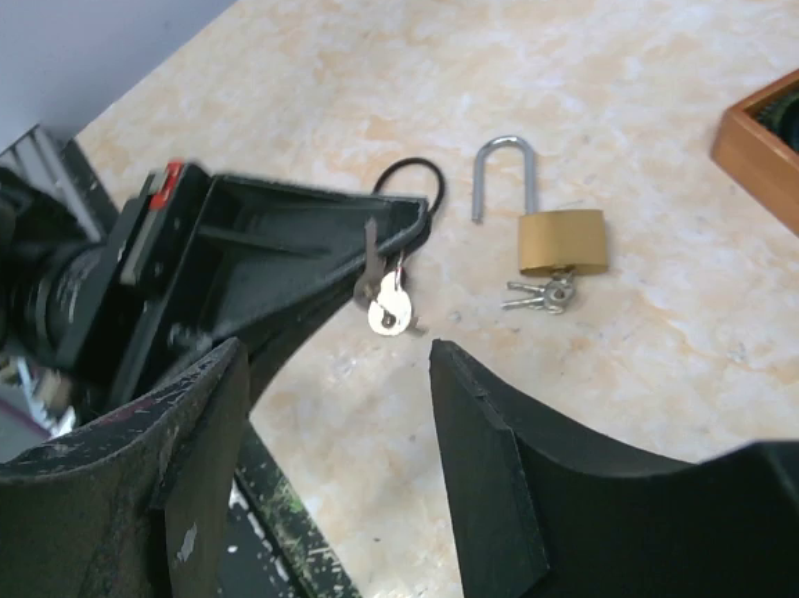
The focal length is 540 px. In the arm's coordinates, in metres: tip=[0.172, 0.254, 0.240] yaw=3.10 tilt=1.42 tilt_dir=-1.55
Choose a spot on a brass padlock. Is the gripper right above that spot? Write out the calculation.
Brass padlock: at (560, 241)
Going straight down, the gripper lands at: (464, 487)
Gap right in the image ≈ 0.083 m
Gap up in the image ≈ 0.152 m
Image right, in the arm's axes = (cos(yaw), sin(yaw)) = (cos(3.10), sin(3.10)) = (-0.999, 0.042)
Image up, in the arm's axes = (-sin(yaw), cos(yaw)) = (-0.042, -0.999)
Move = gap right × image right + gap up × image up = 0.083 × (-0.999, 0.042) + 0.152 × (-0.042, -0.999) = (-0.089, -0.148) m
Goal = tip + move = (0.172, 0.254) + (-0.089, -0.148) = (0.083, 0.106) m
Length of the move = √((-0.089)² + (-0.148)²) = 0.173 m
Lined up (within 0.02 m)? 0.173 ≥ 0.02, so no
